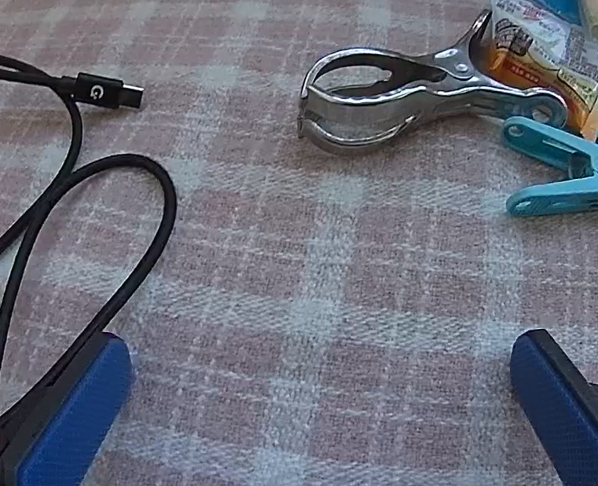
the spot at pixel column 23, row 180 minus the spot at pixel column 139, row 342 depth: 0.023 m
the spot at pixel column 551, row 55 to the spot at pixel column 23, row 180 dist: 0.176 m
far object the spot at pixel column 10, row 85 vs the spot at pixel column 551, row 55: the spot at pixel column 10, row 85
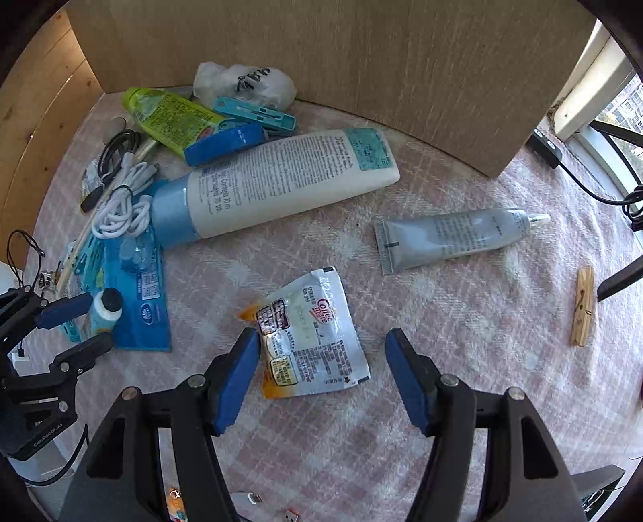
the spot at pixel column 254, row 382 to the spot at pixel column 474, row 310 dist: 0.129 m
